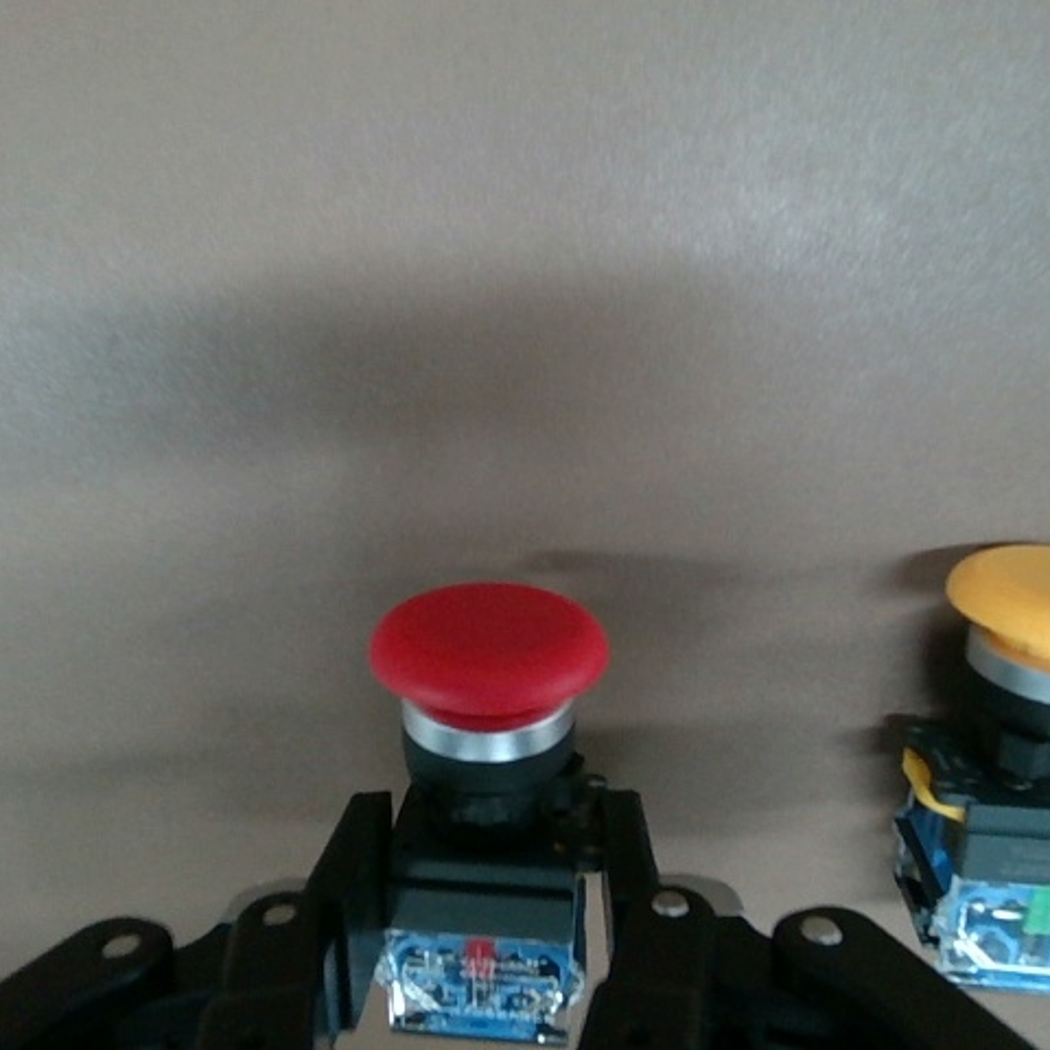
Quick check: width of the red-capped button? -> 39 millimeters
